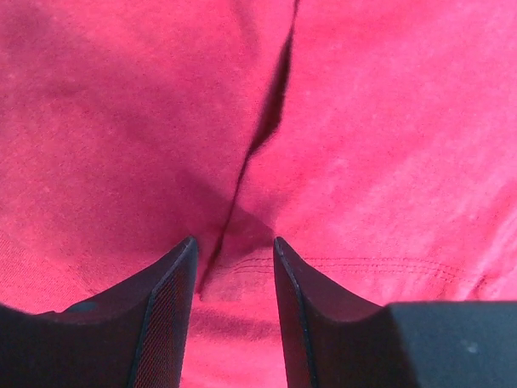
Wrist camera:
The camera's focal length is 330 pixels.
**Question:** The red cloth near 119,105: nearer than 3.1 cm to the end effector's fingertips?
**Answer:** no

